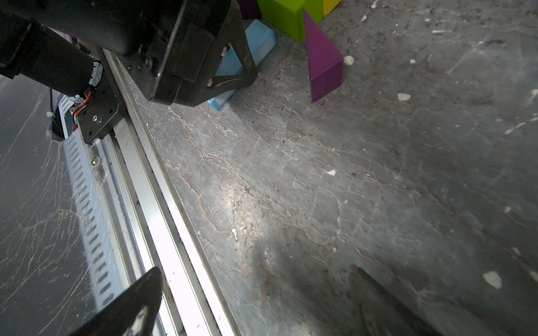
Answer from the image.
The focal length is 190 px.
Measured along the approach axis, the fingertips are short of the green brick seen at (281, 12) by 14.2cm.
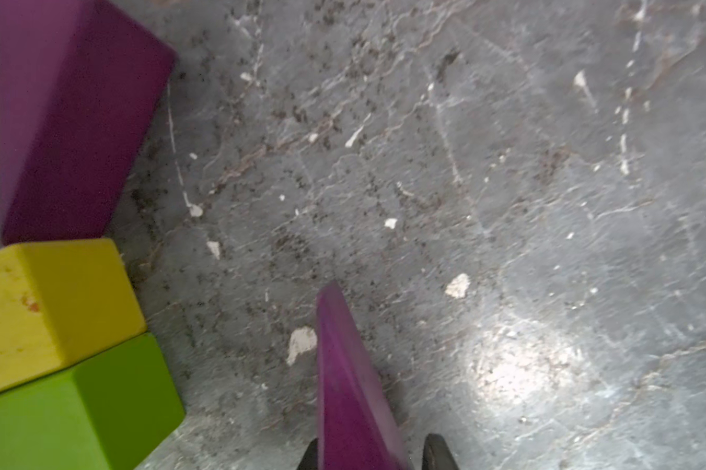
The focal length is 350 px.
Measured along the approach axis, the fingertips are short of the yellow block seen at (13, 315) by 0.5cm.
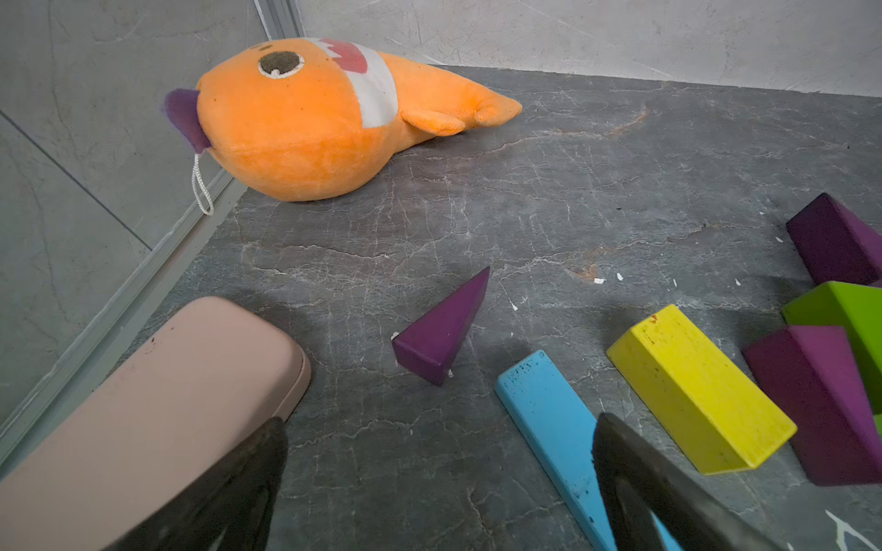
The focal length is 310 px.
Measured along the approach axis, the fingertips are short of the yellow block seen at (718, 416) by 2.2cm.
